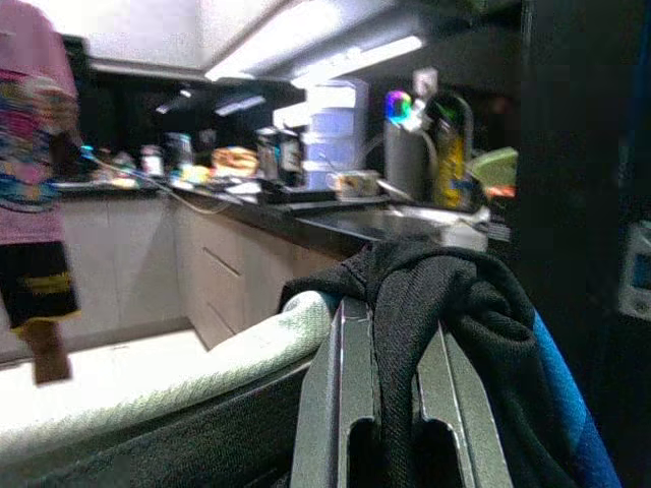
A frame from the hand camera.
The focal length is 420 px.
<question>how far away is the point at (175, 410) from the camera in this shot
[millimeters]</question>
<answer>Roughly 85 millimeters.</answer>
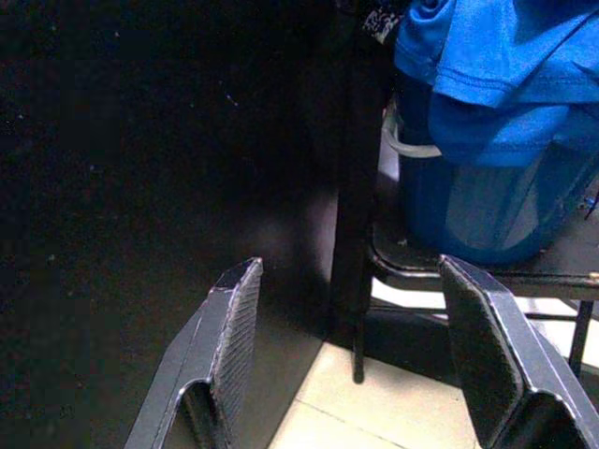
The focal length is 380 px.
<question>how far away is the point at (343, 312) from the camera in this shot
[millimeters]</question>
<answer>Roughly 808 millimeters.</answer>
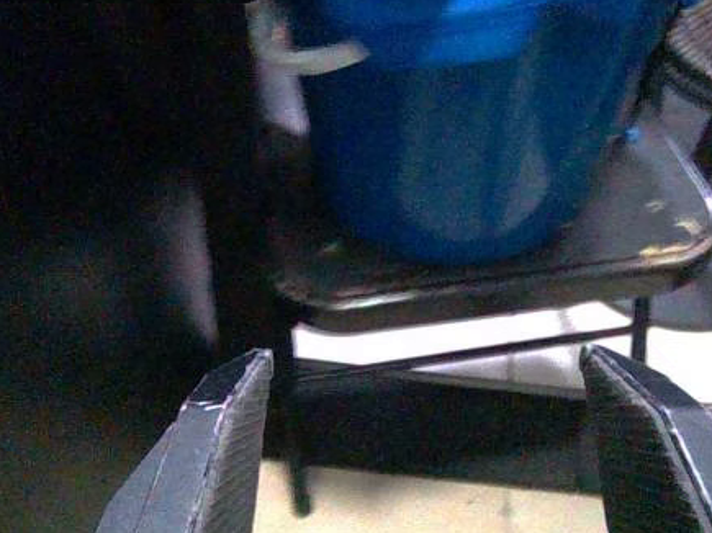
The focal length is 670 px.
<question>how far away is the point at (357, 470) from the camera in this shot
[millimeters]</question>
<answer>Roughly 804 millimeters.</answer>
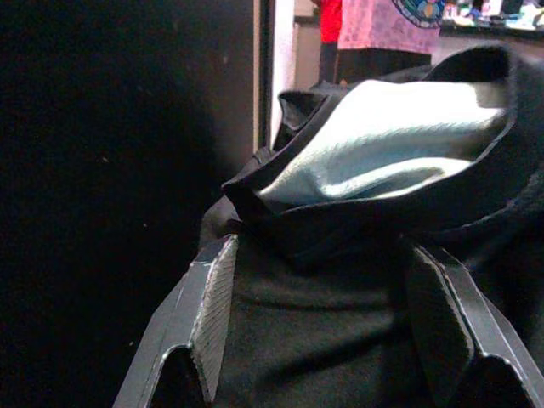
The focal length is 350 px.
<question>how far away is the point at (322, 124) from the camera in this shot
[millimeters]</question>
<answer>Roughly 100 millimeters.</answer>
